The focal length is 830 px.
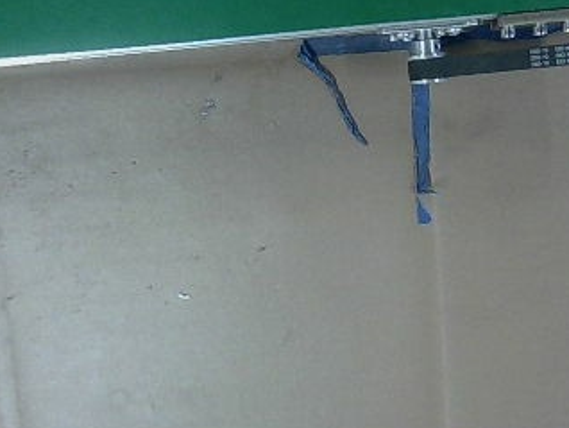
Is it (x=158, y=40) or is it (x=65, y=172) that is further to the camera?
(x=65, y=172)

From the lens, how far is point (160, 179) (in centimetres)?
47.6

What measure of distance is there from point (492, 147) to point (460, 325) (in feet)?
0.34

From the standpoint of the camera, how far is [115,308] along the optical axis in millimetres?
490

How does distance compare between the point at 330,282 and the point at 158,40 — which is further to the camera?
the point at 330,282

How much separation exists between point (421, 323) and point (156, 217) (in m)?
0.16

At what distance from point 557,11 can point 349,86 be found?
0.13m

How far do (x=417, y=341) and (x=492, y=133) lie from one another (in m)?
0.13

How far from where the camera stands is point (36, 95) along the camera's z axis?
47.7 cm

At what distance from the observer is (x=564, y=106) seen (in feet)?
1.46

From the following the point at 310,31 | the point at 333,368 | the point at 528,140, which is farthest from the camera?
the point at 333,368

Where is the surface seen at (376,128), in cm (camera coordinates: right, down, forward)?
(5.1, -4.8, 45.8)

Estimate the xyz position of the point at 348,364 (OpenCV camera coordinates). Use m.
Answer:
(0.037, 0.086, 0.479)

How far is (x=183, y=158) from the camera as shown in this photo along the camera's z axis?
0.47 meters

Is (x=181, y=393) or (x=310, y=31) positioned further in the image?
(x=181, y=393)

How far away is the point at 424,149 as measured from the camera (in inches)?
17.99

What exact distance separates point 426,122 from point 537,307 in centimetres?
12.2

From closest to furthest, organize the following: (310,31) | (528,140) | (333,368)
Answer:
(310,31) < (528,140) < (333,368)

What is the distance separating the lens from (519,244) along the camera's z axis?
0.46 meters

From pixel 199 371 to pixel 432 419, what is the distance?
0.450ft

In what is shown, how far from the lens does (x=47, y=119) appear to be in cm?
47.8

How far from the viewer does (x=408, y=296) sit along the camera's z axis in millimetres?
470

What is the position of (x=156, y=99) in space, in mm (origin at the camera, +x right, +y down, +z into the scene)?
(-70, -64, 470)
